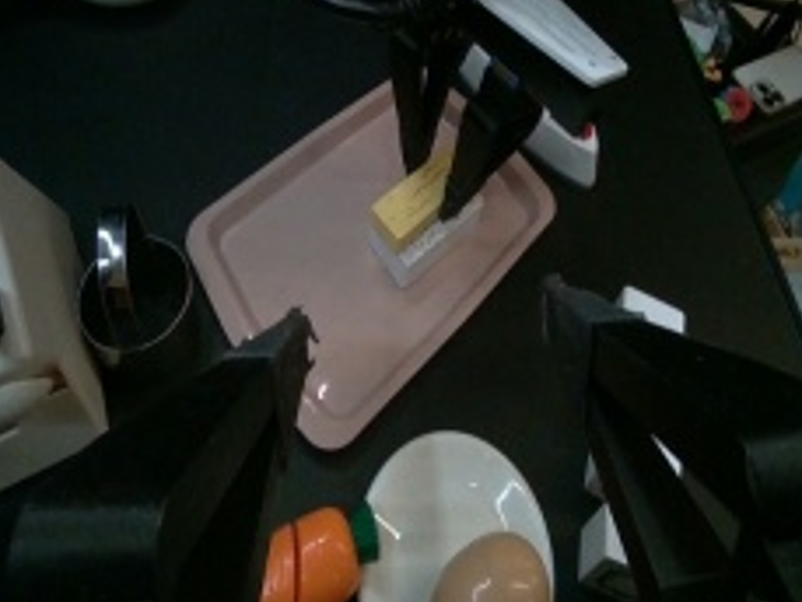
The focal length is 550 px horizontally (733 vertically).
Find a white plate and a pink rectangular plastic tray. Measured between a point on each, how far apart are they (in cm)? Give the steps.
White plate: at (408, 537), depth ≈ 30.2 cm
Pink rectangular plastic tray: at (285, 243), depth ≈ 39.9 cm
Difference in the image plane ≈ 15.1 cm
Depth difference = 39.9 − 30.2 = 9.7 cm
Total distance = √(difference in the image plane² + depth difference²) = √(15.1² + 9.7²) = 17.9 cm
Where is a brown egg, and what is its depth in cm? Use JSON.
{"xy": [488, 600], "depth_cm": 24.4}
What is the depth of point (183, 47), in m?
0.48
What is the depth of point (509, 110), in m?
0.29
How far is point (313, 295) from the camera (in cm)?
37.9
